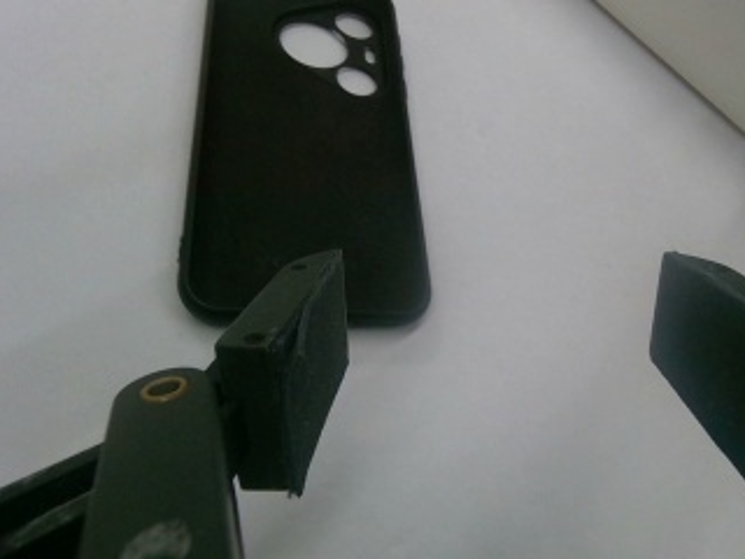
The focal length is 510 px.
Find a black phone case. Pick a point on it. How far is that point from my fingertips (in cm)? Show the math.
Where the fingertips would meet: pixel (494, 288), depth ≈ 11.2 cm
Black phone case: pixel (303, 189), depth ≈ 18.3 cm
Forward = object depth - fingertip depth = 18.3 - 11.2 = 7.1 cm
Right of the fingertips ≈ -6.3 cm
Down from the fingertips ≈ -3.5 cm
Straight-line distance = √(forward² + right² + down²) = √(7.1² + (-6.3)² + (-3.5)²) = 10.1 cm
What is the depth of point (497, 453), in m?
0.166
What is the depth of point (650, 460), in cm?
18.6
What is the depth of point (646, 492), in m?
0.179
